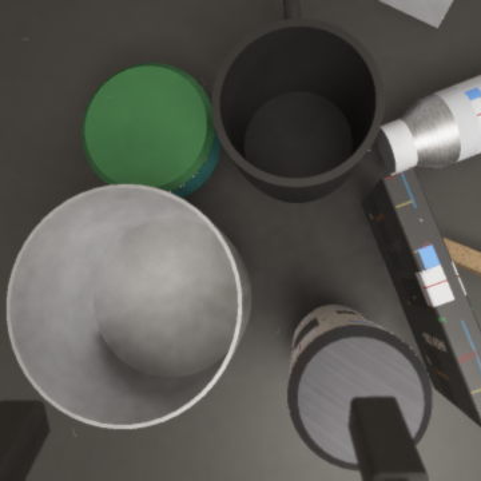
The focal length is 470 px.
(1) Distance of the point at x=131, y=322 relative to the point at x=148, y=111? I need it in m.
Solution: around 0.136 meters
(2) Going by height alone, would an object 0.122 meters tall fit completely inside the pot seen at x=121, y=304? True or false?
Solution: false
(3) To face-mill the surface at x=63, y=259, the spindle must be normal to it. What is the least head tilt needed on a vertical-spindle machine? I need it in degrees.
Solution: around 87 deg
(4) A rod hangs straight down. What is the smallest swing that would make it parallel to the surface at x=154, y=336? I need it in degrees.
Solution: around 90 deg
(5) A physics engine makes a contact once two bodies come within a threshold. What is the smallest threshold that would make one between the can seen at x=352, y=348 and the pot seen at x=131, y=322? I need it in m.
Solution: around 0.026 meters
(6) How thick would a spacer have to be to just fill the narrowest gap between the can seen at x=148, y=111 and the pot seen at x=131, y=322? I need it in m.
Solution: around 0.007 meters
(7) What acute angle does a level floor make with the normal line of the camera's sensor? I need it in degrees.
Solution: around 82 deg
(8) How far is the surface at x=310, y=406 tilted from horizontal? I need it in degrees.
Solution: around 0 deg
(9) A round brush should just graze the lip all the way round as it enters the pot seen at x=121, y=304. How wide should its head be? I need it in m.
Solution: around 0.113 meters
